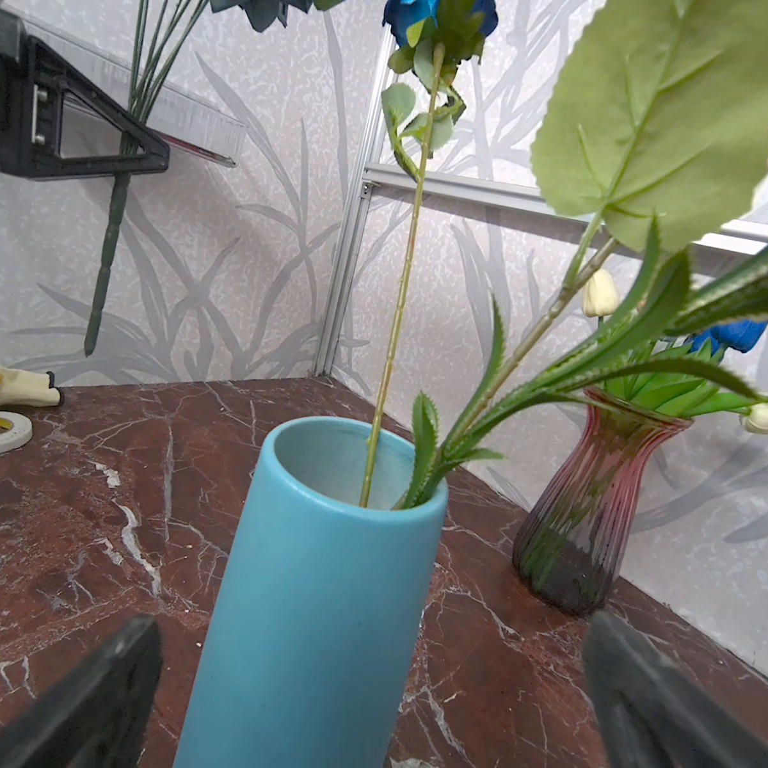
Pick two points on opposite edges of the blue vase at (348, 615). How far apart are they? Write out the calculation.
Actual size ≈ 7.1 cm
Edge pixels: (222, 582), (417, 634)
Apparent size = sqrt((417 - 222)^2 + (634 - 582)^2) = 202 px
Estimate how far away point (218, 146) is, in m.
0.603
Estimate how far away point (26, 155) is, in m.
0.233
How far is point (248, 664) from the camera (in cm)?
14.5
